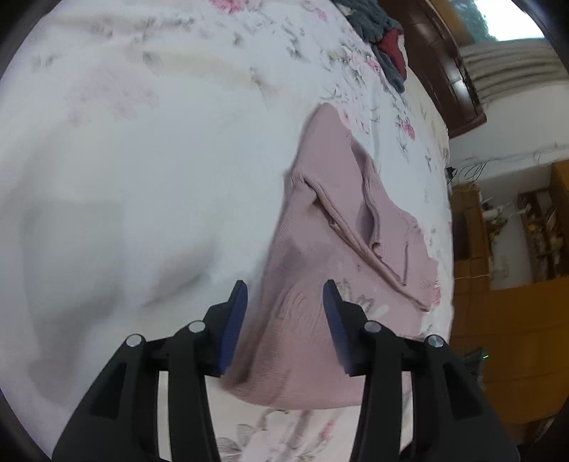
Prompt: Please verify whether the lens is less than 10 cm from point x=227, y=319.
Response: Yes

Prompt: Please verify whether the lens is less than 7 cm from the flowery bed located at x=142, y=142.
Response: No

Prompt: Please verify whether the lens is less than 56 cm from the pink sweater located at x=320, y=256.
Response: Yes

Prompt: Please verify whether the lens is less than 60 cm from point x=367, y=105.
Response: Yes

Prompt: Please verify whether the lens is less than 40 cm from point x=325, y=176.
Response: Yes

